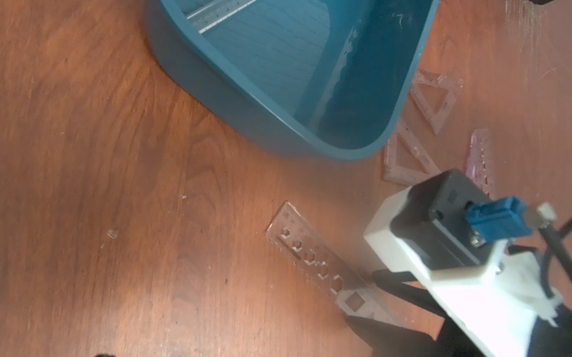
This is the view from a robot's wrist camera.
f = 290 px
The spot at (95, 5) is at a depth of 0.16 m.
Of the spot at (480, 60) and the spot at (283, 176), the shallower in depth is the spot at (283, 176).
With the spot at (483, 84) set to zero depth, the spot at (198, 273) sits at -0.22 m.
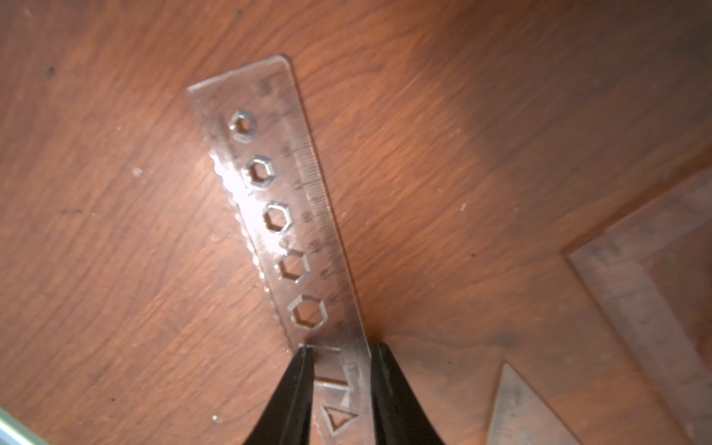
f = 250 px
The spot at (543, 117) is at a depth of 0.07 m.
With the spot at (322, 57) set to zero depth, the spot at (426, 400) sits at 0.03 m.
